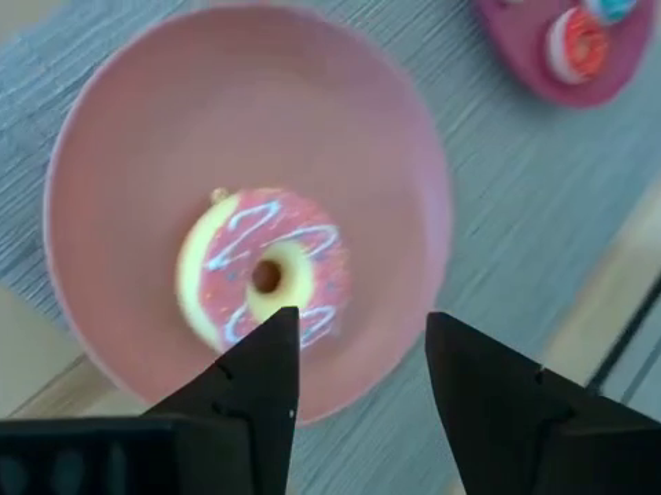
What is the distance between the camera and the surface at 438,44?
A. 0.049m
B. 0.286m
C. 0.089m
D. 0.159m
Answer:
B
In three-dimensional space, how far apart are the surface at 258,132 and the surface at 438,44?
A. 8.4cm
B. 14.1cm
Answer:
B
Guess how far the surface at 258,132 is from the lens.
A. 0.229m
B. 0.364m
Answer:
A
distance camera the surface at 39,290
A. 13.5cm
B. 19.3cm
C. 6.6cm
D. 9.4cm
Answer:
B
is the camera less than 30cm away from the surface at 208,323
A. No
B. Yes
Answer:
B
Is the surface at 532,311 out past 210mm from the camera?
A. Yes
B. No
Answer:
A
